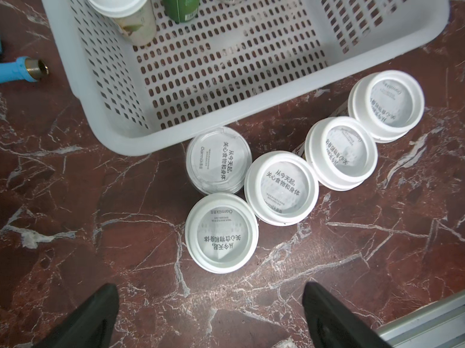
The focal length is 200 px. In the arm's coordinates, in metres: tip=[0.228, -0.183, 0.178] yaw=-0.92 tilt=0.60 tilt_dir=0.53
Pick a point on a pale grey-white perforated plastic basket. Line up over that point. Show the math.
Pale grey-white perforated plastic basket: at (255, 52)
Going straight down, the gripper lands at: (202, 248)
Error right in the image: about 0.077 m
Error up in the image: about 0.238 m
Image right, in the arm's axes = (cos(yaw), sin(yaw)) = (cos(-0.92), sin(-0.92)) = (0.606, -0.796)
Image up, in the arm's axes = (-sin(yaw), cos(yaw)) = (0.796, 0.606)
Move = error right * image right + error up * image up = 0.077 * (0.606, -0.796) + 0.238 * (0.796, 0.606) = (0.236, 0.083) m
New position = tip + move = (0.228, -0.183) + (0.236, 0.083) = (0.464, -0.100) m
Distance to move = sqrt(0.236^2 + 0.083^2) = 0.250 m
Already lined up (within 0.02 m)? 0.250 >= 0.02, so no
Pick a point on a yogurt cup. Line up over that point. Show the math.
Yogurt cup: at (221, 226)
Going straight down, the gripper lands at: (202, 248)
Error right in the image: about 0.019 m
Error up in the image: about 0.018 m
Image right, in the arm's axes = (cos(yaw), sin(yaw)) = (cos(-0.92), sin(-0.92)) = (0.606, -0.796)
Image up, in the arm's axes = (-sin(yaw), cos(yaw)) = (0.796, 0.606)
Move = error right * image right + error up * image up = 0.019 * (0.606, -0.796) + 0.018 * (0.796, 0.606) = (0.026, -0.004) m
New position = tip + move = (0.228, -0.183) + (0.026, -0.004) = (0.254, -0.187) m
Distance to move = sqrt(0.026^2 + (-0.004)^2) = 0.026 m
Already lined up (within 0.02 m)? 0.026 >= 0.02, so no
